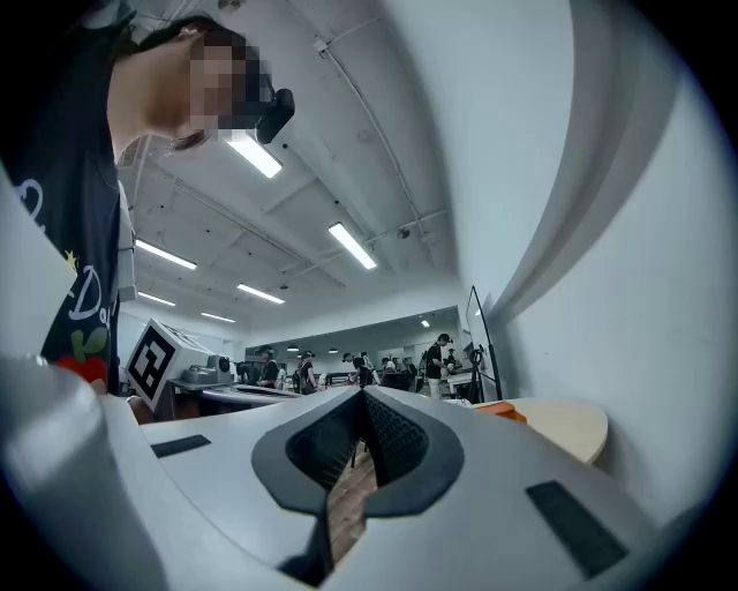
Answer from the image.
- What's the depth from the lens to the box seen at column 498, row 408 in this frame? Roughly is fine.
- About 63 centimeters.
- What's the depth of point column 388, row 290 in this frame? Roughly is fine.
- About 427 centimeters.
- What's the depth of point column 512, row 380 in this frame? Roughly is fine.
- About 150 centimeters.
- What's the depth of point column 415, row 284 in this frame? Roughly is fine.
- About 400 centimeters.
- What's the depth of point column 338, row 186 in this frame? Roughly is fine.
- About 206 centimeters.
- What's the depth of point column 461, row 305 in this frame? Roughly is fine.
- About 340 centimeters.
